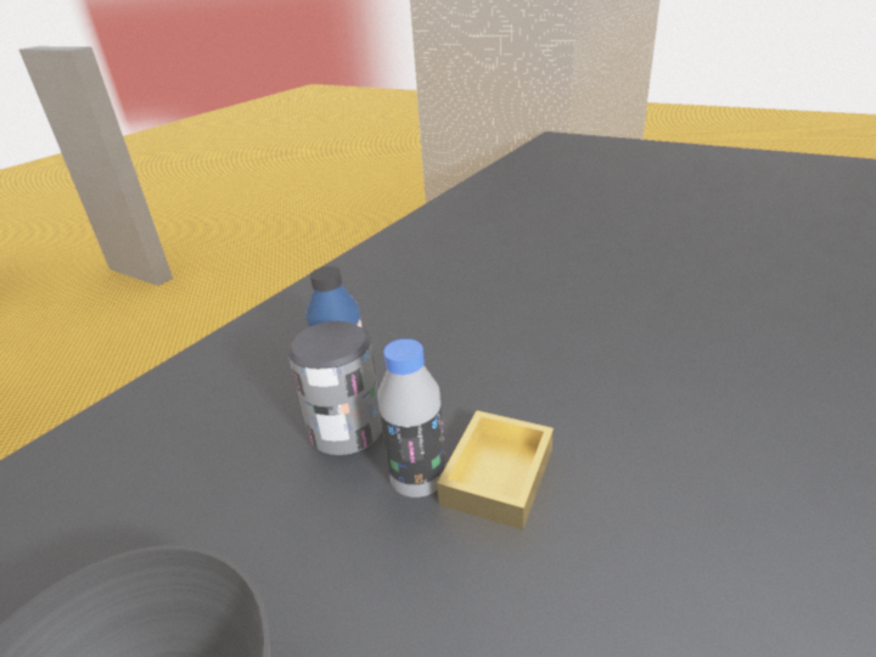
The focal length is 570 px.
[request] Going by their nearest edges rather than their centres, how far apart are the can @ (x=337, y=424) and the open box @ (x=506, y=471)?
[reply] 3 inches
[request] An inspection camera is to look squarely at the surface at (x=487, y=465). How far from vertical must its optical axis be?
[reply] 0 deg
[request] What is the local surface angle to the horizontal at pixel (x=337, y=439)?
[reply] 90 deg
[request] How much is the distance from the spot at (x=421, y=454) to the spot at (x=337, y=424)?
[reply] 4 inches
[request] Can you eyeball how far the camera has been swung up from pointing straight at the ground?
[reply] 57 deg
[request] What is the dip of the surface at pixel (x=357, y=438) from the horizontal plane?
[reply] 90 deg
